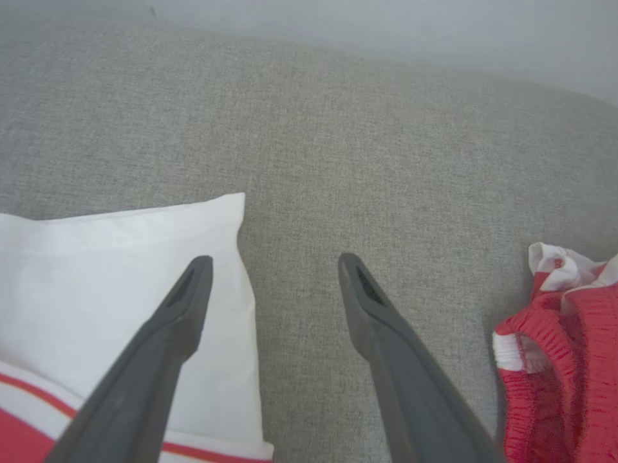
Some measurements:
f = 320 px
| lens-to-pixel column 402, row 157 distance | 21 centimeters. |
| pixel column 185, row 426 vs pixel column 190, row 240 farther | Pixel column 190, row 240. |
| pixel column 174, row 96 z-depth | 20 centimeters. |
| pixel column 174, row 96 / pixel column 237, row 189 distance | 8 centimeters. |
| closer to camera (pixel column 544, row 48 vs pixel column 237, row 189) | Pixel column 237, row 189. |
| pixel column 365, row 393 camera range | 15 centimeters. |
